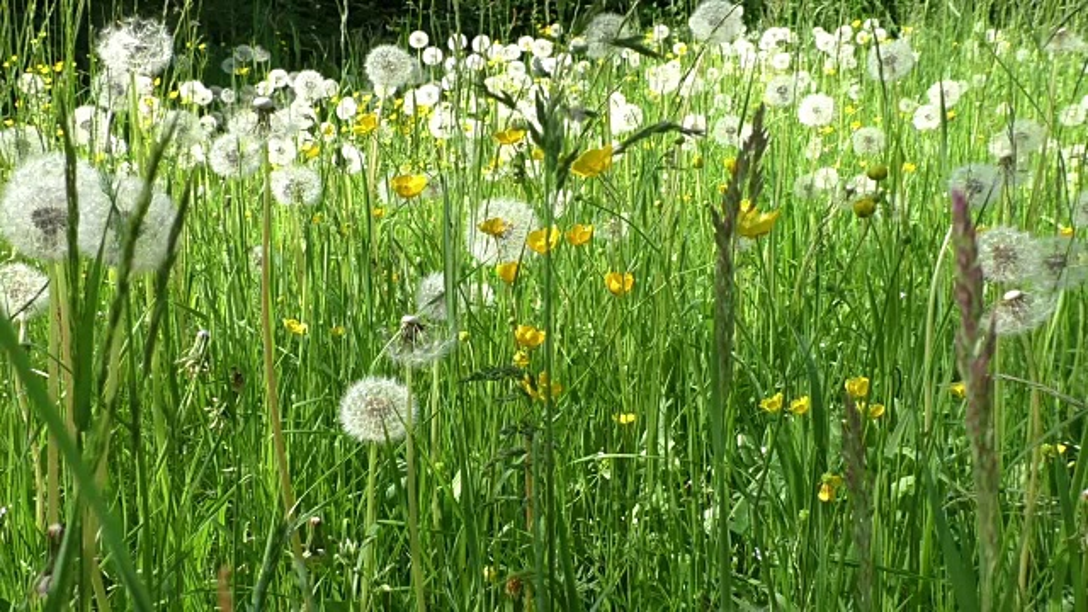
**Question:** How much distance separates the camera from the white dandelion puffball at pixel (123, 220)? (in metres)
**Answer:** 0.89 m

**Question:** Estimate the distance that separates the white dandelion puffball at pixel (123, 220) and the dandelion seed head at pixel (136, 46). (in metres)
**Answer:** 0.39 m

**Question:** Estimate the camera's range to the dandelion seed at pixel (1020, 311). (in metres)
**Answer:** 1.11 m

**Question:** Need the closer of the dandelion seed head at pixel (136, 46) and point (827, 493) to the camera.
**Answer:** Point (827, 493)

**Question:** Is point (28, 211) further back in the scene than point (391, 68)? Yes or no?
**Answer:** No

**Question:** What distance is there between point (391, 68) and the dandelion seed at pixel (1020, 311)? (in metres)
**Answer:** 0.75 m

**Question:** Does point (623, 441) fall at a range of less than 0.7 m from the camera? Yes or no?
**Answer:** No

